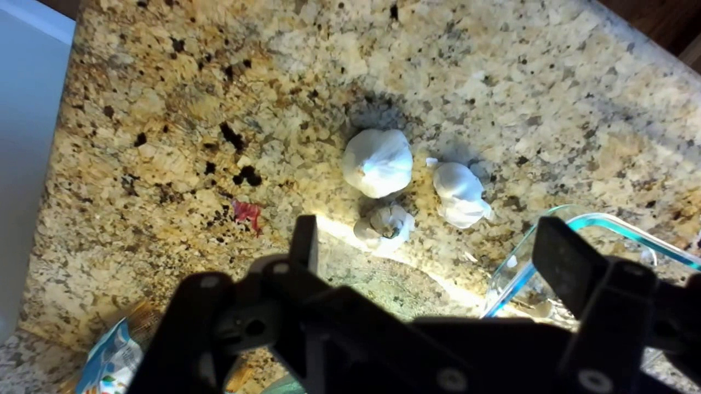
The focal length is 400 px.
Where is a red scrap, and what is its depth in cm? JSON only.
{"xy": [247, 211], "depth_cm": 40.8}
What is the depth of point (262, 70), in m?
0.340
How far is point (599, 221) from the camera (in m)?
0.311
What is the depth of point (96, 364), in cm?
45.7
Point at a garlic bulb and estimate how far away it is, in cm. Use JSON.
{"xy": [378, 162], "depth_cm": 32.8}
